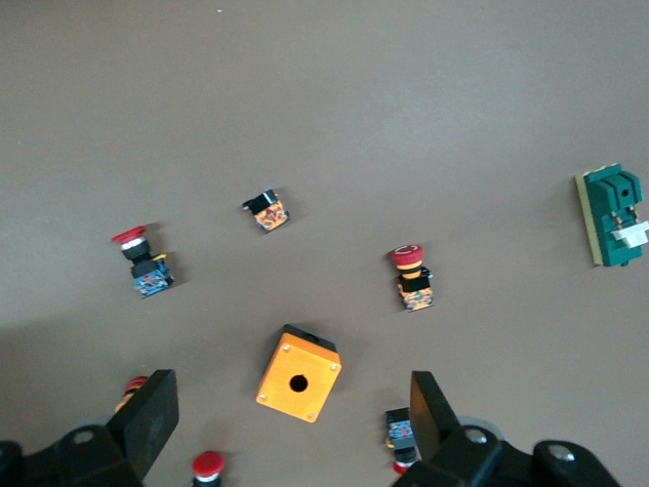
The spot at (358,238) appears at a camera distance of 489 millimetres.
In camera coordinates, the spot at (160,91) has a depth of 451 millimetres.
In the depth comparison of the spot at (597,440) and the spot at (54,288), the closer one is the spot at (54,288).
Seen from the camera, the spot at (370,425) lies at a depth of 526 millimetres.
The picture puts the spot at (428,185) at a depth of 485 millimetres.
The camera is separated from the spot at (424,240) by 494 millimetres.
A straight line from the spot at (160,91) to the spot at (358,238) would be 284 millimetres long.
